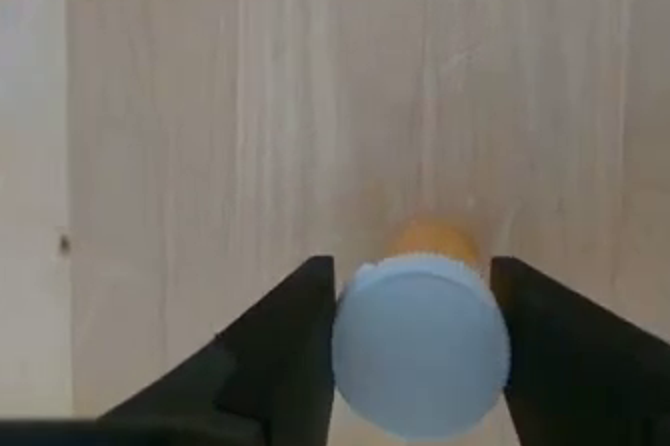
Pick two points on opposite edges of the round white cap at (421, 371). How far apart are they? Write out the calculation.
Actual span ≈ 2.7 cm
Edge pixels: (421, 255), (421, 439)
Span in pixels = 439 - 255 = 184 px
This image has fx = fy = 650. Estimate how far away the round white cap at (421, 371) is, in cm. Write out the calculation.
Depth = focal length · actual span / span in pixels = 650 · 2.7 / 184 = 9.5 cm
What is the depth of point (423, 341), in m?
0.093
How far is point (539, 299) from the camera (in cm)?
8.7
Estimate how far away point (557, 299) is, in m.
0.087
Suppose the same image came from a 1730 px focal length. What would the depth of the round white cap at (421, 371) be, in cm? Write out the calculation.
Depth = focal length · actual span / span in pixels = 1730 · 2.7 / 184 = 25.4 cm
